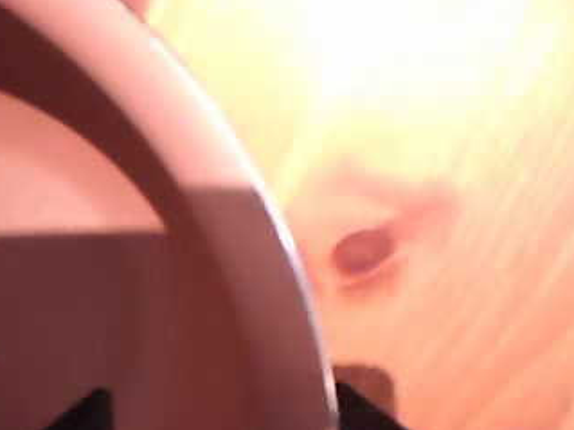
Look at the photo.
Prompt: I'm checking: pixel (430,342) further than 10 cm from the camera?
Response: yes

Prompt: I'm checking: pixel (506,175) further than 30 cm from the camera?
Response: no

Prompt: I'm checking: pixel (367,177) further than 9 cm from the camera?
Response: yes

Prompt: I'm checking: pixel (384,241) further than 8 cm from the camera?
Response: yes

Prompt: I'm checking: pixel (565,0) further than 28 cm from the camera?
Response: no

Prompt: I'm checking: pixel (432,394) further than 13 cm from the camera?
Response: yes

